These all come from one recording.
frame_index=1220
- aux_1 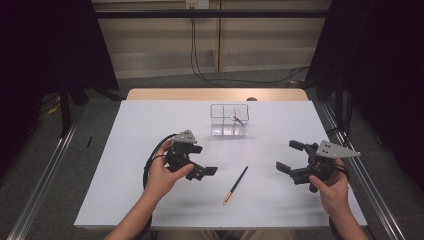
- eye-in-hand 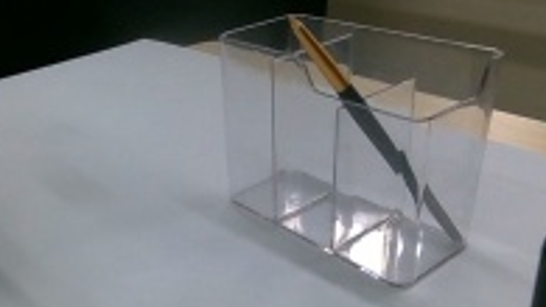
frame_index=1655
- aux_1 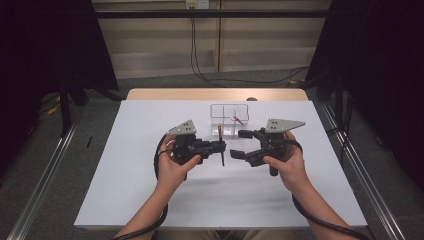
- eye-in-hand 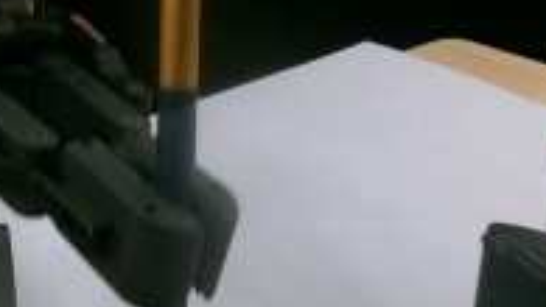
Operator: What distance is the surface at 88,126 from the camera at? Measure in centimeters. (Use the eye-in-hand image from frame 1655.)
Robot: The surface at 88,126 sits about 16.4 cm away.
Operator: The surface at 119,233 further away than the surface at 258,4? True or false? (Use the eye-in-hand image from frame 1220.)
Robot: False
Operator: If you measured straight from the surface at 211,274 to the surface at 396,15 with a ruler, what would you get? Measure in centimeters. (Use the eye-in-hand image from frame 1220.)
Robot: About 152.2 cm apart.
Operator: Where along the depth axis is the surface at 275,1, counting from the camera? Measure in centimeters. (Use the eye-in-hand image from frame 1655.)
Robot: 135.2 cm.
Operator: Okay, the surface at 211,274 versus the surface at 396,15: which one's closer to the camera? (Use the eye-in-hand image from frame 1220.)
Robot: It looks like the surface at 211,274 is nearer.
